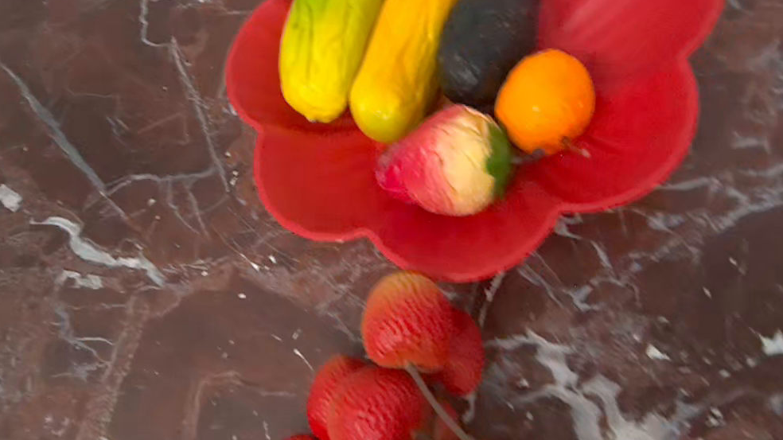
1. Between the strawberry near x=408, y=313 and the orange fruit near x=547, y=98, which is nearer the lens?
The strawberry.
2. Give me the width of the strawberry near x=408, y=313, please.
Approximately 3.6cm.
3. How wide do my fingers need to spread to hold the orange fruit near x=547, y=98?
Approximately 4.6cm.
